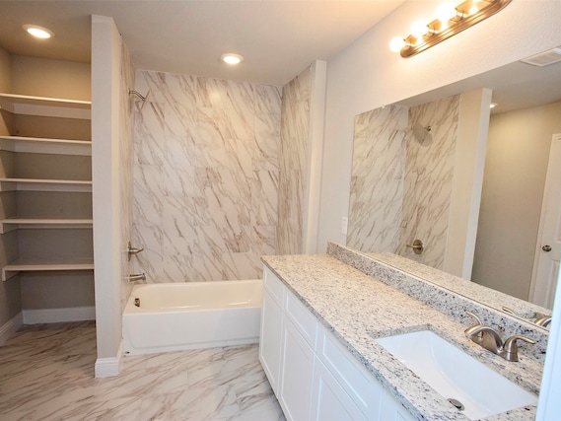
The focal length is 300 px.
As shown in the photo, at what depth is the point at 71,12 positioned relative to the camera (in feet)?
6.07

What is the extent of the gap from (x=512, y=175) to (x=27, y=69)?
3.64m

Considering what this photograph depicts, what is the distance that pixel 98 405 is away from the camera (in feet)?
6.17

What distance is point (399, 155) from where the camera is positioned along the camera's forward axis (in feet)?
5.94

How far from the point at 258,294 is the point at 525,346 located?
244 cm

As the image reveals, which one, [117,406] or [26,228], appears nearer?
[117,406]

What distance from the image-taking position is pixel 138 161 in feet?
9.67

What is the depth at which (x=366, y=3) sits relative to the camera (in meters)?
1.71

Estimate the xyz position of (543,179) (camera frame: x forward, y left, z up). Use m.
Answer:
(1.12, -0.93, 0.11)

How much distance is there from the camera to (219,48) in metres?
2.36

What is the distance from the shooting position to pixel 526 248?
120 centimetres

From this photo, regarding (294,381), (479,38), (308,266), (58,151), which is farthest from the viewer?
(58,151)

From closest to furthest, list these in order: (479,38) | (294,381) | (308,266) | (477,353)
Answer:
(477,353) → (479,38) → (294,381) → (308,266)

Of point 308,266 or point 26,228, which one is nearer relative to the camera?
point 308,266

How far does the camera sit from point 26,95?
265cm

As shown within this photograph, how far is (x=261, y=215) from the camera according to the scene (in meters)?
3.40

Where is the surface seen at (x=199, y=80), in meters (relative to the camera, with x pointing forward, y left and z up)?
(3.06, 0.83, 1.33)

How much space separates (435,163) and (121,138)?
213cm

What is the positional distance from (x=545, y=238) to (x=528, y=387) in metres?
0.51

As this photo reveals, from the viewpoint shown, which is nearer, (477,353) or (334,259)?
(477,353)

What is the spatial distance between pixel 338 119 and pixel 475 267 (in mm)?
1457

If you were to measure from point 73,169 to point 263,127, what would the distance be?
1918 mm

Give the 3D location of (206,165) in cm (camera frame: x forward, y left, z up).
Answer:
(317, 79, 48)
